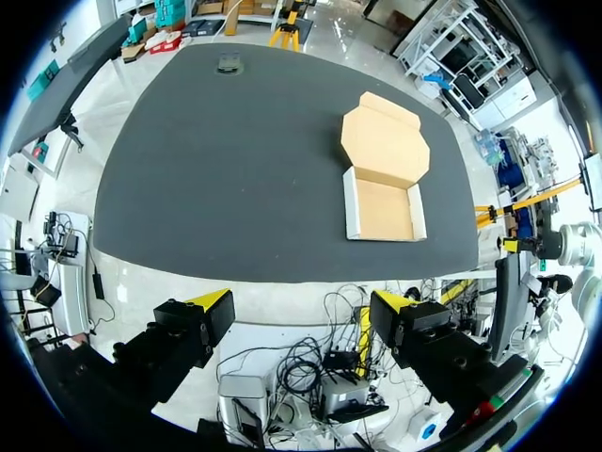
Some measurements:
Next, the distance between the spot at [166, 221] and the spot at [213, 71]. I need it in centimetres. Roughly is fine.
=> 43 cm
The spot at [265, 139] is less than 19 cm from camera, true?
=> Nope
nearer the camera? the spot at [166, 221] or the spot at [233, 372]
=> The spot at [166, 221]
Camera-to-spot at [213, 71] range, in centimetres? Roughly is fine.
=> 39 cm
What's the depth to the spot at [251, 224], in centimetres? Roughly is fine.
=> 34 cm
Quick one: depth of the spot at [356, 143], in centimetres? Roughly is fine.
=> 37 cm
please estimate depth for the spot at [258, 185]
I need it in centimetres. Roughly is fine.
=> 36 cm
